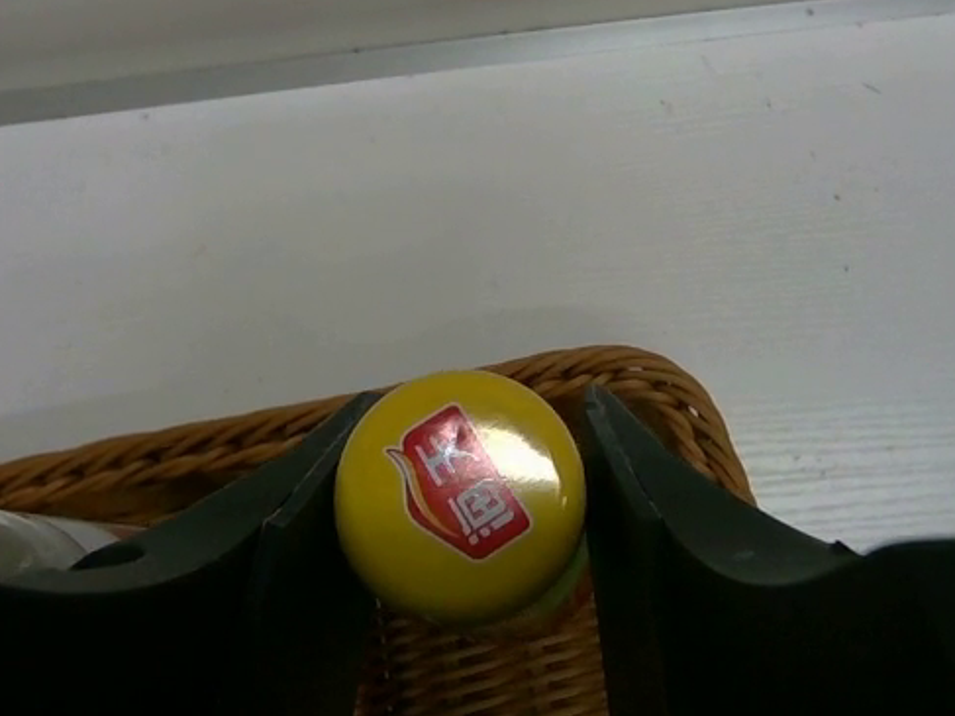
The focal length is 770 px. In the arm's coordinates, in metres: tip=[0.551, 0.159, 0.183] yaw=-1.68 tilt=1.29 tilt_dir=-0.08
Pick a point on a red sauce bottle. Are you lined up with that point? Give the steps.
Red sauce bottle: pixel (461, 493)
Spot straight below the gripper: (548, 522)
Gap right in the image: about 0.004 m
Gap up in the image: about -0.024 m (as if seen from straight overhead; perspective puts the point's pixel above the landing spot)
Image right, in the arm's axes = (cos(yaw), sin(yaw)) = (cos(-1.68), sin(-1.68)) = (-0.109, -0.994)
Image up, in the arm's axes = (-sin(yaw), cos(yaw)) = (0.994, -0.109)
Move = gap right * image right + gap up * image up = 0.004 * (-0.109, -0.994) + (-0.024) * (0.994, -0.109) = (-0.024, -0.001) m
Goal = tip + move = (0.551, 0.159) + (-0.024, -0.001) = (0.527, 0.158) m
Length of the move = sqrt((-0.024)^2 + (-0.001)^2) = 0.024 m
Lined up (within 0.02 m)? 0.024 >= 0.02, so no
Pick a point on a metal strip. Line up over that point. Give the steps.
Metal strip: pixel (663, 36)
Spot straight below the gripper: (548, 522)
Gap right in the image: about 0.063 m
Gap up in the image: about 0.218 m
Image right, in the arm's axes = (cos(yaw), sin(yaw)) = (cos(-1.68), sin(-1.68)) = (-0.109, -0.994)
Image up, in the arm's axes = (-sin(yaw), cos(yaw)) = (0.994, -0.109)
Move = gap right * image right + gap up * image up = 0.063 * (-0.109, -0.994) + 0.218 * (0.994, -0.109) = (0.210, -0.086) m
Goal = tip + move = (0.551, 0.159) + (0.210, -0.086) = (0.761, 0.073) m
Length of the move = sqrt(0.210^2 + (-0.086)^2) = 0.227 m
Lined up before moving (within 0.02 m)? 0.227 >= 0.02, so no
